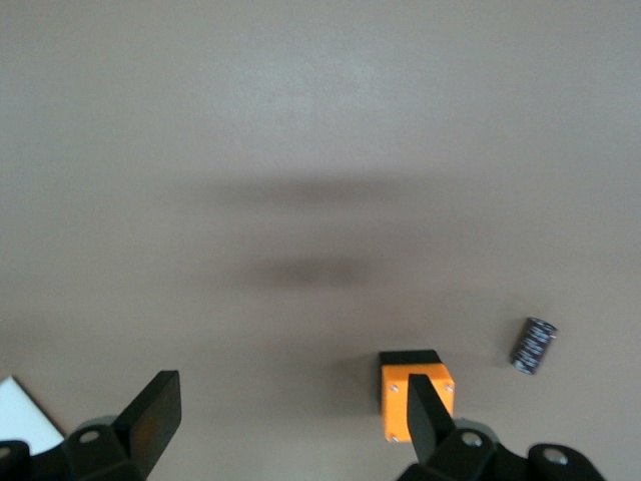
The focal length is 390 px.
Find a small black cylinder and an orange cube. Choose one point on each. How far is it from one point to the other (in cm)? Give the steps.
Small black cylinder: pixel (532, 346), depth ~ 45.1 cm
Orange cube: pixel (397, 402), depth ~ 42.6 cm
Offset in the image plane ~ 17.3 cm
Depth offset = 45.1 - 42.6 = 2.5 cm
Distance = sqrt(offset in the image plane**2 + depth offset**2) = sqrt(17.3**2 + 2.5**2) = 17.5 cm
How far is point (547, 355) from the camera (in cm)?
47.9
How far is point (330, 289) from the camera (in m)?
0.451
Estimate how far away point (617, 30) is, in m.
0.381
